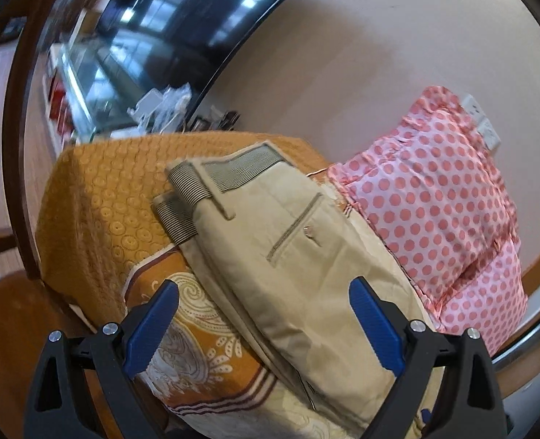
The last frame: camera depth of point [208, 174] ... 0.156 meters
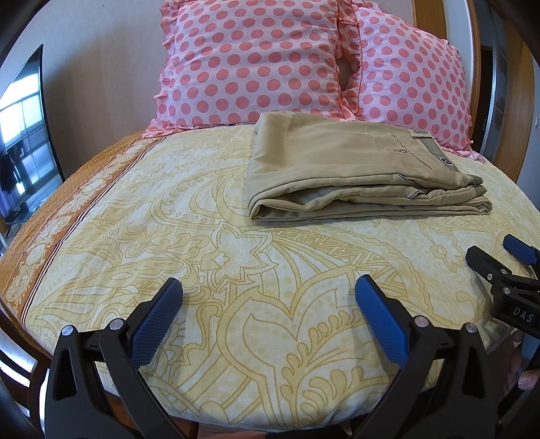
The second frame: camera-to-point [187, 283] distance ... 0.121 meters
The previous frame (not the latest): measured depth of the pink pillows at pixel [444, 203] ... 0.426 meters
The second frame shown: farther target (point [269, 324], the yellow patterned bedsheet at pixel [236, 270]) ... the yellow patterned bedsheet at pixel [236, 270]
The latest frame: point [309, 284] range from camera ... 0.119 meters
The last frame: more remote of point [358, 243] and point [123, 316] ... point [358, 243]
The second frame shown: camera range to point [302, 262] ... 0.132 meters
